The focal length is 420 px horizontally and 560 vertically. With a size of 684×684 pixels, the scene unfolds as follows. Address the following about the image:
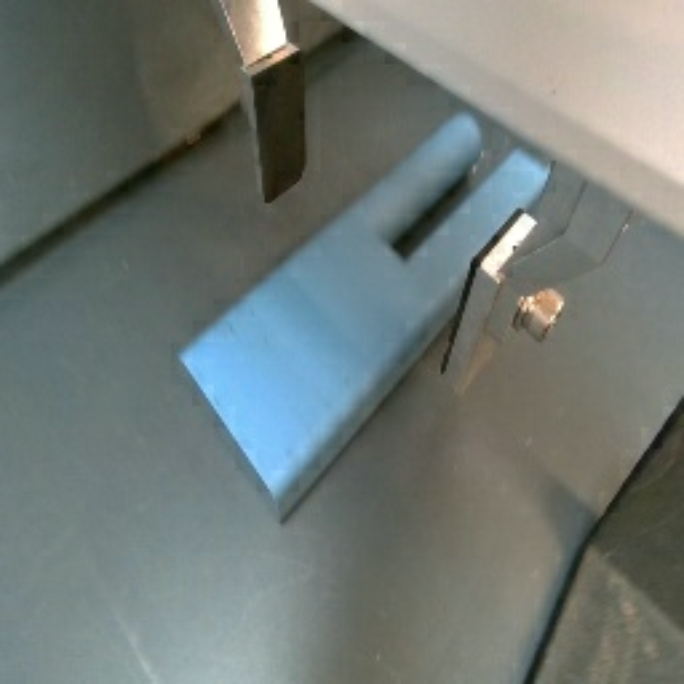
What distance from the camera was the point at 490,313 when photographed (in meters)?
0.11

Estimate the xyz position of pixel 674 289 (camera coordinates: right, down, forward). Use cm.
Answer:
(14.2, -1.7, 17.3)

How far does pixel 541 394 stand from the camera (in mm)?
151

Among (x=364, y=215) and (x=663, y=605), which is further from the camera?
(x=364, y=215)

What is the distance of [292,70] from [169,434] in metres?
0.10

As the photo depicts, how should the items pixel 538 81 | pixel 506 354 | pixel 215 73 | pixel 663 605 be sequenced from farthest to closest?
pixel 215 73 → pixel 506 354 → pixel 663 605 → pixel 538 81

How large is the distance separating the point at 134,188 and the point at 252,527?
0.449ft

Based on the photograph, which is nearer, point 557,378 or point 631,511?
point 631,511

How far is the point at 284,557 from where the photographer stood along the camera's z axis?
125mm

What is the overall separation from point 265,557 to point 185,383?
0.184 ft

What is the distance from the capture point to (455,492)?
134 millimetres

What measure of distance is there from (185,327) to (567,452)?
0.14m

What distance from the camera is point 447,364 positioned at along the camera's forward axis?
0.438 feet

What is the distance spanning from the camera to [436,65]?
71 mm

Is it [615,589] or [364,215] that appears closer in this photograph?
[615,589]

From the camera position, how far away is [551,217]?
0.301ft

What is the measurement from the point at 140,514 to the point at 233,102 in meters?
0.16

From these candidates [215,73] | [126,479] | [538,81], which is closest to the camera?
[538,81]

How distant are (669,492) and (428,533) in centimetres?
6.4

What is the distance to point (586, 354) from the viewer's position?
0.16m

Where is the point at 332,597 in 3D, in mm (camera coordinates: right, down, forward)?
(0, 55, 120)

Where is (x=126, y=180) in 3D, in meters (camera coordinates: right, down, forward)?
(-0.095, -0.057, 0.191)

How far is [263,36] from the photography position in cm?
12.3
